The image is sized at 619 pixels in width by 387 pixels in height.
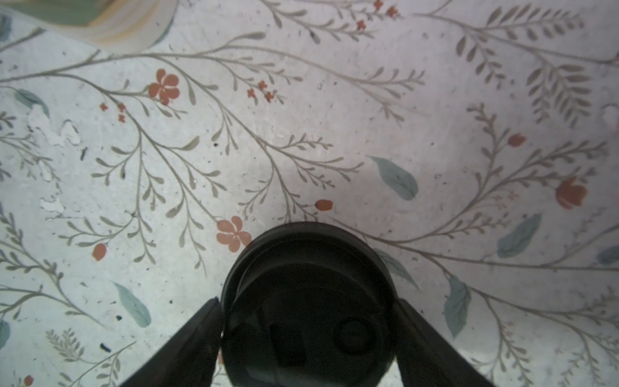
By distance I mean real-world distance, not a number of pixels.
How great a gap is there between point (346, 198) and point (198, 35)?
9.8cm

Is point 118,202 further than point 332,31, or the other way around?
point 118,202

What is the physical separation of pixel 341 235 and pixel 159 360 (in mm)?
76

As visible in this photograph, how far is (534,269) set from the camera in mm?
101

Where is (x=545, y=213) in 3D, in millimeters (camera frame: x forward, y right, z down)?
(96, 107, 10)

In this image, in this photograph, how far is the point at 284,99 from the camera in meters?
0.100

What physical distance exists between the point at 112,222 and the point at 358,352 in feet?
0.454

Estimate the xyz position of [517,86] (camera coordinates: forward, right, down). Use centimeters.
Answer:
(9.0, 8.8, -4.0)

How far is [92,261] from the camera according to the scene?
0.122 meters

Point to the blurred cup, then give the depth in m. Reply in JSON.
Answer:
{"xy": [127, 23], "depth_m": 0.087}

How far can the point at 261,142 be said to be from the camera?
10.4 centimetres

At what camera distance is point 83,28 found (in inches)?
3.22

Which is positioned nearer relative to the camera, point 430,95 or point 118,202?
point 430,95

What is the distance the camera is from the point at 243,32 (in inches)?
3.83

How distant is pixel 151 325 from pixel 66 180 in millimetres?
88

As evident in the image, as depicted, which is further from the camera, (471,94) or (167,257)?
(167,257)

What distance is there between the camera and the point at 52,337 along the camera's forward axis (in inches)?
5.19

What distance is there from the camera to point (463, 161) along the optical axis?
0.097m
